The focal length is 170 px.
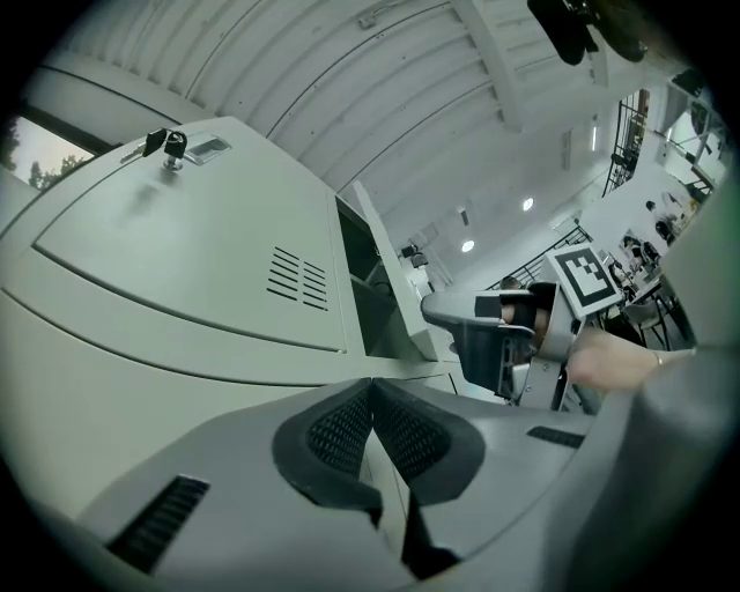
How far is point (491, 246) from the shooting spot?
6.230 metres

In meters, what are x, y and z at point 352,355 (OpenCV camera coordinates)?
(-0.020, 0.065, 0.177)

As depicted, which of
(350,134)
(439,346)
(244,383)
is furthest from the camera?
(350,134)

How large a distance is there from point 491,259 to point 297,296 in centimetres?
784.4

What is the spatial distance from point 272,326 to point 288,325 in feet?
0.049

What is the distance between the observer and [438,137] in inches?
45.95

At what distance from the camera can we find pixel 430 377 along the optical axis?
0.296 metres

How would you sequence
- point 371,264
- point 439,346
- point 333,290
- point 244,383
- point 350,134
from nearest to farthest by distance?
point 244,383 → point 333,290 → point 439,346 → point 371,264 → point 350,134

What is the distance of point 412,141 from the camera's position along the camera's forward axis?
1186 mm

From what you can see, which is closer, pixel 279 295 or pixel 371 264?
pixel 279 295

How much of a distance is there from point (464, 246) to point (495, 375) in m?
7.308

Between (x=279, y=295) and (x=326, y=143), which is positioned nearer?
(x=279, y=295)

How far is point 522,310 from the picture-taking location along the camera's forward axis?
0.413ft

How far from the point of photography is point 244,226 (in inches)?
5.83

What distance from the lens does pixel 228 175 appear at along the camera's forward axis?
15.6 cm

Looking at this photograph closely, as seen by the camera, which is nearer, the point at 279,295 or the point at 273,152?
the point at 279,295

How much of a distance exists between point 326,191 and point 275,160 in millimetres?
148

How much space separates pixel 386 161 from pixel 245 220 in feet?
5.248

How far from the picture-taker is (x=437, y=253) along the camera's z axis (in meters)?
6.279

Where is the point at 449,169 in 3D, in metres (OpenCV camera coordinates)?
(0.774, -1.238, 1.431)

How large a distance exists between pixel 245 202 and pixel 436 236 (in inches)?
244.96

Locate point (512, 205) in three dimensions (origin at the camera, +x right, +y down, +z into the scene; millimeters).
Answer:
(5064, -3181, 4828)

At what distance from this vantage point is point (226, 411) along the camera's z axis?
70 millimetres
